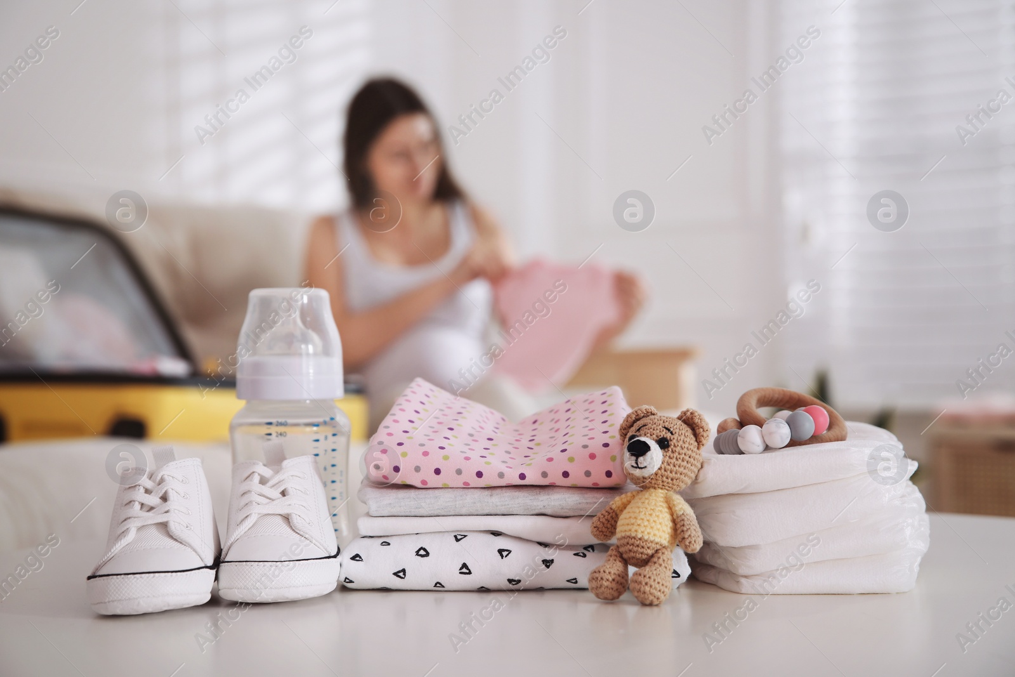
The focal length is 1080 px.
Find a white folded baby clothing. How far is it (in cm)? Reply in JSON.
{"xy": [474, 561], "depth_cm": 63.2}
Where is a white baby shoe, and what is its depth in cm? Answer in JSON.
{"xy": [157, 542], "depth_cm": 58.8}
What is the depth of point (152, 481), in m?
0.616
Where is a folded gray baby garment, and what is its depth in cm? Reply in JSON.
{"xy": [486, 500], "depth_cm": 64.0}
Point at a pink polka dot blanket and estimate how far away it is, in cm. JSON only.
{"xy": [497, 441], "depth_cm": 68.3}
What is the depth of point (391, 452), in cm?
64.3
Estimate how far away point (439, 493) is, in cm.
64.3
